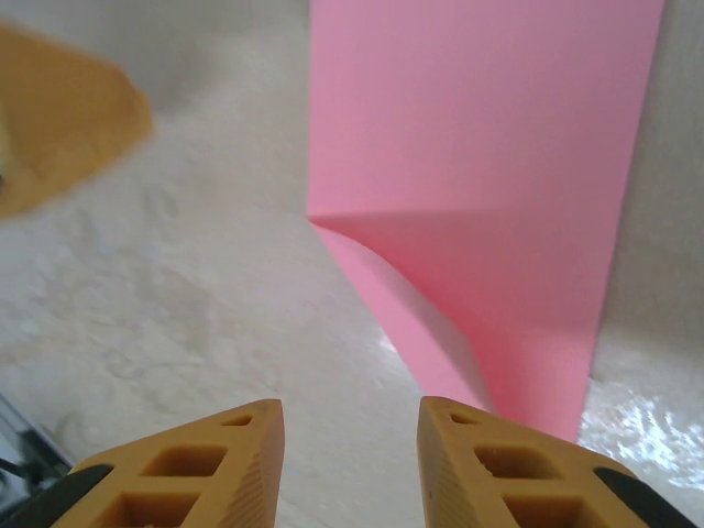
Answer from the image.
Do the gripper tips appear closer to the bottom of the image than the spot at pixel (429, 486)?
No.
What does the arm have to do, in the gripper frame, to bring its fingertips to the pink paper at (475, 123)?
It's 3.3 cm to the right, 5.3 cm up and 5.5 cm forward.
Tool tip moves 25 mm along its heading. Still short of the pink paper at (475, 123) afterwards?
yes
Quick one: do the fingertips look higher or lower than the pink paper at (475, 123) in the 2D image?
The fingertips are lower in the 2D image.
